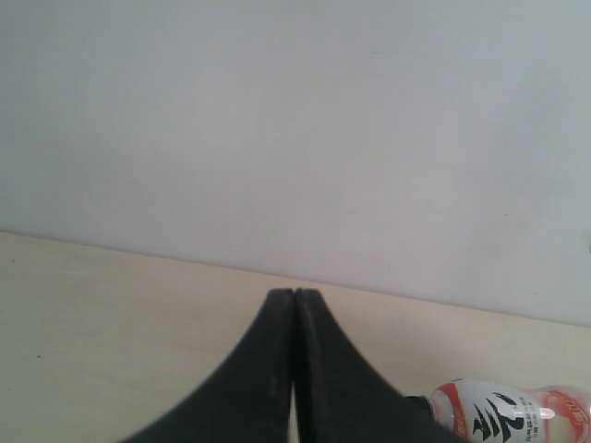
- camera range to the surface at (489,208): 27.0 inches
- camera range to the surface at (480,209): 27.0 inches
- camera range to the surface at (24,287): 22.3 inches
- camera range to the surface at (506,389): 16.7 inches
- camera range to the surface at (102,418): 15.6 inches
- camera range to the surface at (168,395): 17.2 inches
